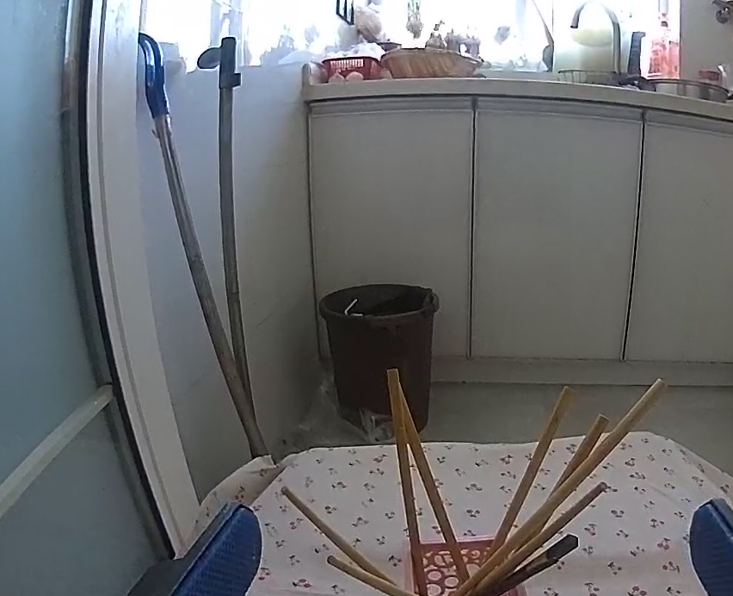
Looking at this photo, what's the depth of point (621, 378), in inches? 50.4
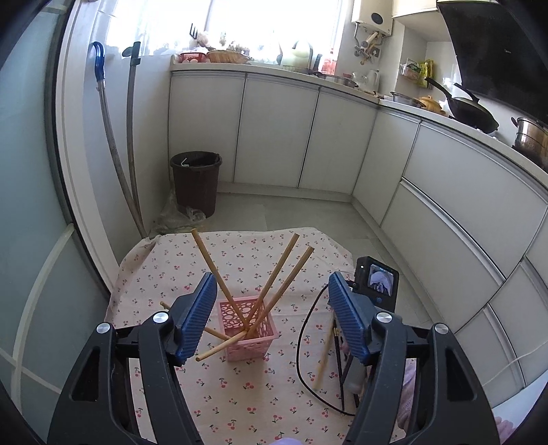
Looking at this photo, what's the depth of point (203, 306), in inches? 3.9
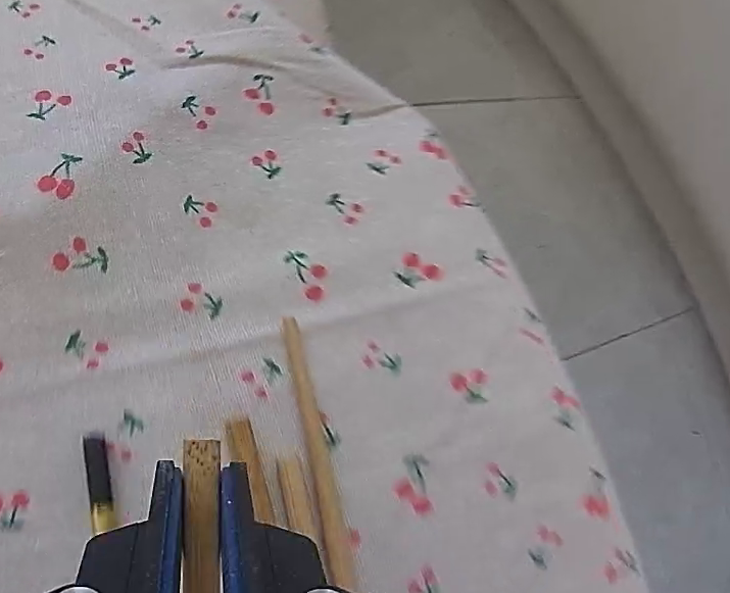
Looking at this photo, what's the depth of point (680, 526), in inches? 21.6
